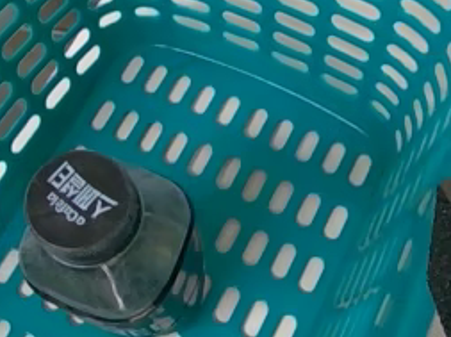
In three-dimensional space, how far apart are the black cap at 82,198 and the bottle at 109,243? In cm, please. No need to be exact. Spell it out.
Two centimetres
With the gripper opened to 1.9 centimetres, will the black cap at 82,198 fit between the fingers? True or false?
False
How far does the black cap at 82,198 lie from the point of view of this shot? In cm, please. No need to be exact. Spell it out.
Twenty-five centimetres
